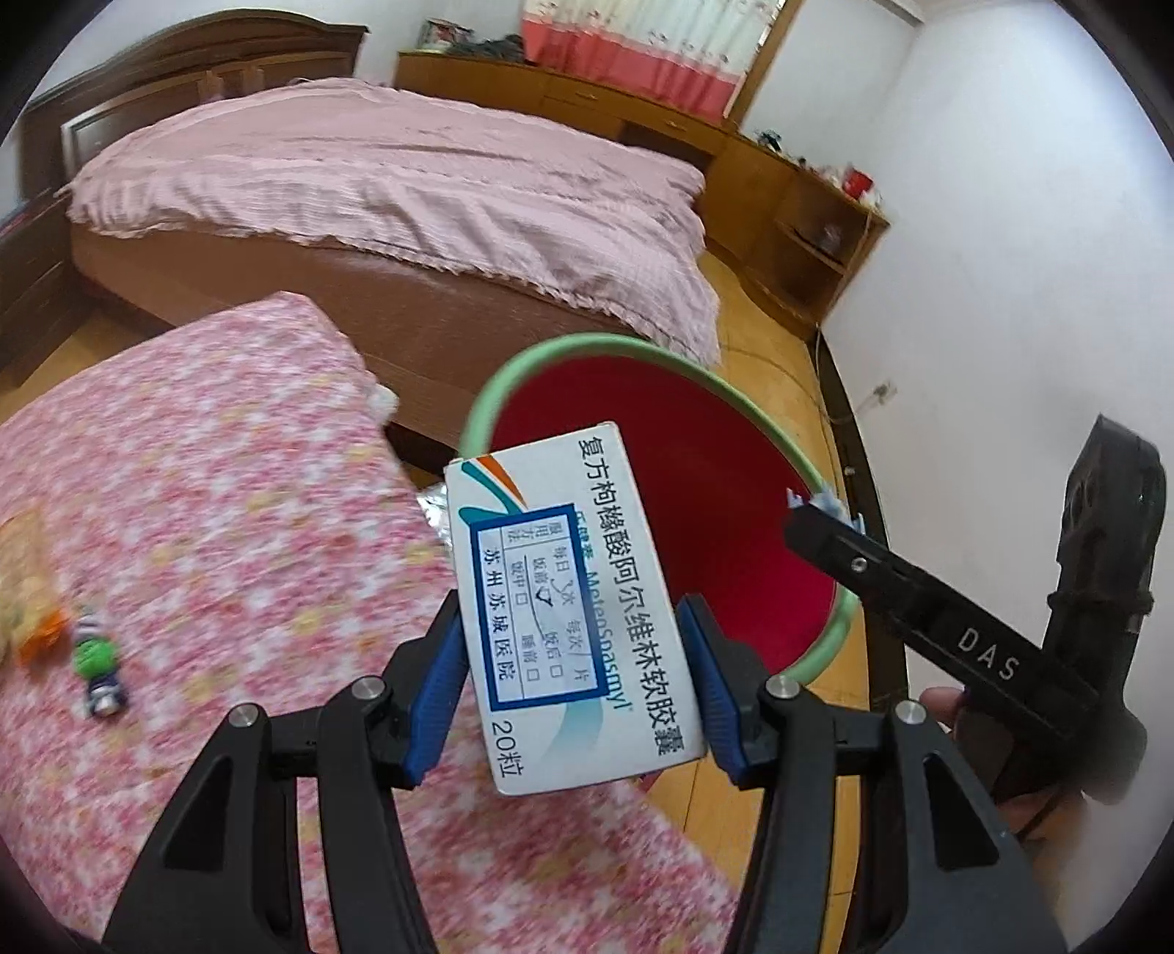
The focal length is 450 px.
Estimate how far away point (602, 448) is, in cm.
11.7
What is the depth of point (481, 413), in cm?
22.4
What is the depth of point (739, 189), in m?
2.09
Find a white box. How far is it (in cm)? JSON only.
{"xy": [577, 657], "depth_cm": 9.5}
